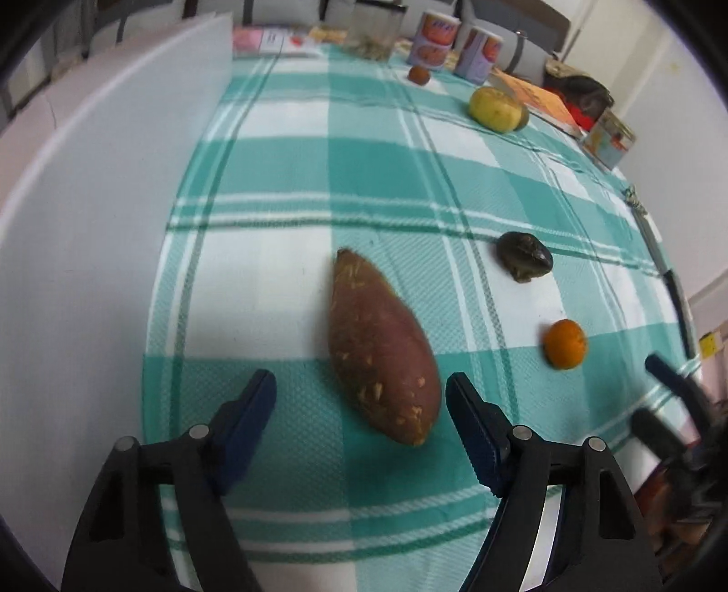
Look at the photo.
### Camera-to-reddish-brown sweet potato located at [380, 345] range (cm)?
approximately 9.7 cm

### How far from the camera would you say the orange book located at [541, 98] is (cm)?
approximately 39.5 cm

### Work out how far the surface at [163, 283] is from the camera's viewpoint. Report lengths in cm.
approximately 12.7 cm

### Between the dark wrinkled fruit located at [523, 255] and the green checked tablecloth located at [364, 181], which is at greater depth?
the green checked tablecloth

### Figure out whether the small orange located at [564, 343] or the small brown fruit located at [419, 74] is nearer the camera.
the small orange

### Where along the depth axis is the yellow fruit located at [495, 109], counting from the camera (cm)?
approximately 24.5 cm

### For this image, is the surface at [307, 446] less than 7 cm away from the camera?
no

